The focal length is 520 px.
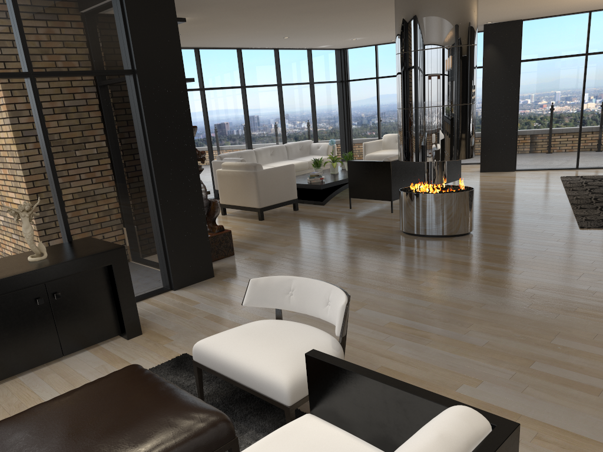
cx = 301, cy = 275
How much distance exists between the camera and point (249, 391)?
2.64 meters

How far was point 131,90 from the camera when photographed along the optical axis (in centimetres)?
458

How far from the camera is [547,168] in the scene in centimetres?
1012

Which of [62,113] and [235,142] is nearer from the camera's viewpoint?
[62,113]

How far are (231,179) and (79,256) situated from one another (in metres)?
4.58

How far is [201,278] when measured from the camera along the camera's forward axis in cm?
533

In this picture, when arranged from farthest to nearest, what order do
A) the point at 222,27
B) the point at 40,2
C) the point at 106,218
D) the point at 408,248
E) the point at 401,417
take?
the point at 222,27 > the point at 408,248 > the point at 106,218 > the point at 40,2 > the point at 401,417

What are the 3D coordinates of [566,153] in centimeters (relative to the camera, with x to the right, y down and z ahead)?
(506, -233, 993)

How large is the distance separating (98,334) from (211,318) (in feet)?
2.94

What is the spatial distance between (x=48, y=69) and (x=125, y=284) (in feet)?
5.93

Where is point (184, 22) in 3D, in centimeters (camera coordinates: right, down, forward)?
(-142, -307, 629)

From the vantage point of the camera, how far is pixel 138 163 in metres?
4.75

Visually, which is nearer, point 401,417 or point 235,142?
point 401,417

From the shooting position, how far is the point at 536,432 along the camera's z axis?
260 cm

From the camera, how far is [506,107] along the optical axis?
32.7 feet

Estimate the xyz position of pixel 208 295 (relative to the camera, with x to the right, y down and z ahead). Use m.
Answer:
(-0.88, 0.19, 4.91)

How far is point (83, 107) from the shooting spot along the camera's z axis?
14.2 feet

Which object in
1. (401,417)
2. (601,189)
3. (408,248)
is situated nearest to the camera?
(401,417)

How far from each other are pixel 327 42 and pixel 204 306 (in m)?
7.75

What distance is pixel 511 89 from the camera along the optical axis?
9.83 meters

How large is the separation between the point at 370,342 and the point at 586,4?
7693 millimetres

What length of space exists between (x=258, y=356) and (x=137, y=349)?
1.63 m
